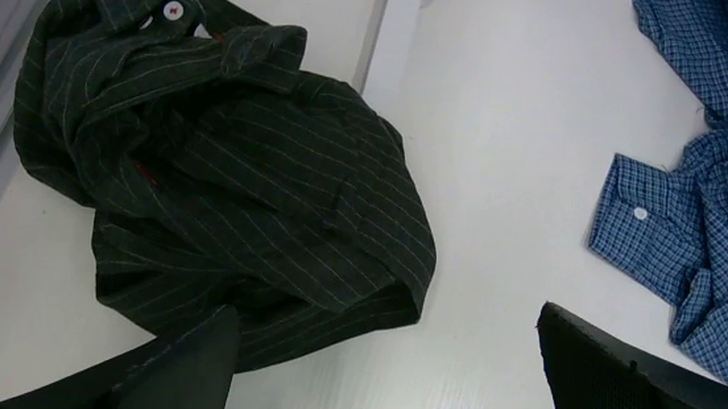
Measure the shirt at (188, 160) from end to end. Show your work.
Actual size ≈ 27.9 cm
Opposite edges: (20, 72), (427, 285)
Size in pixels = √((427 − 20)² + (285 − 72)²) = 459 px
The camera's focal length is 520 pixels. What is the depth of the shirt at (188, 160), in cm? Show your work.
Distance from the camera = focal length × actual size ÷ size in pixels = 520 × 27.9 ÷ 459 = 31.6 cm
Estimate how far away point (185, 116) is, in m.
0.320
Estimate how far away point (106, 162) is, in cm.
29.3
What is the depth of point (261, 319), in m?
0.349
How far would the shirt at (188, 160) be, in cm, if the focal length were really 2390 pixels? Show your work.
Distance from the camera = focal length × actual size ÷ size in pixels = 2390 × 27.9 ÷ 459 = 145.3 cm
